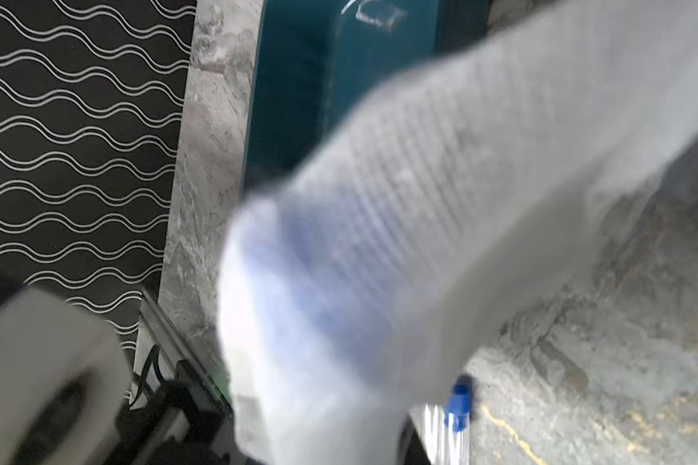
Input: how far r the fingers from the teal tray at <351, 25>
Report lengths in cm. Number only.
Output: 27.6
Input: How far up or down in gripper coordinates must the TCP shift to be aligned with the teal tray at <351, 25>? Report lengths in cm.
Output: 5.6 up
